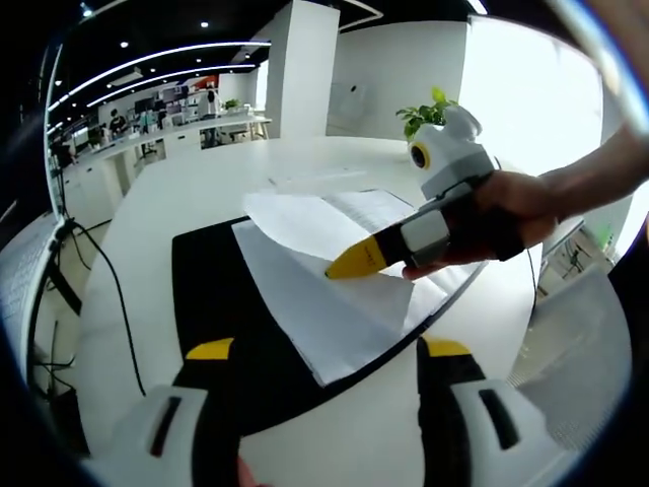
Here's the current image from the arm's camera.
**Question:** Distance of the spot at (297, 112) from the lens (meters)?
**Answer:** 2.471

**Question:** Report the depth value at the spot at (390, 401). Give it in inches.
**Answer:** 5.9

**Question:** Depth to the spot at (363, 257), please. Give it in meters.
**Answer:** 0.157

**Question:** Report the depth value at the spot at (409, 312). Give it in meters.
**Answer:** 0.227

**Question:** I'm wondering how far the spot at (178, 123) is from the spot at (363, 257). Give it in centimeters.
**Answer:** 368.8

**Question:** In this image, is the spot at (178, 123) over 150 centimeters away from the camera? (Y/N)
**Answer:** Y

